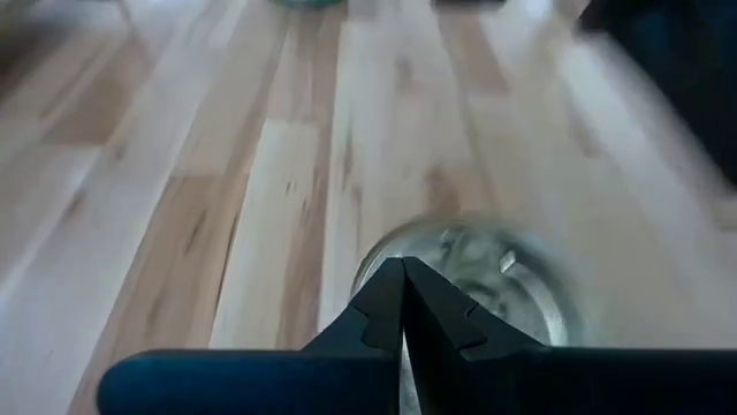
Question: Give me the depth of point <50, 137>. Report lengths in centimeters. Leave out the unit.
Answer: 22

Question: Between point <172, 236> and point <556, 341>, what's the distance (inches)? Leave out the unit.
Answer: 7

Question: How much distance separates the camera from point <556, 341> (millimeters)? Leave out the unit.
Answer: 163

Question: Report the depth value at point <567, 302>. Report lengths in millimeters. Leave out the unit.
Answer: 175

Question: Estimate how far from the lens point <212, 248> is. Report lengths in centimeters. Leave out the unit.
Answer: 18

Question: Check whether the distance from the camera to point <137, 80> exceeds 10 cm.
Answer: yes

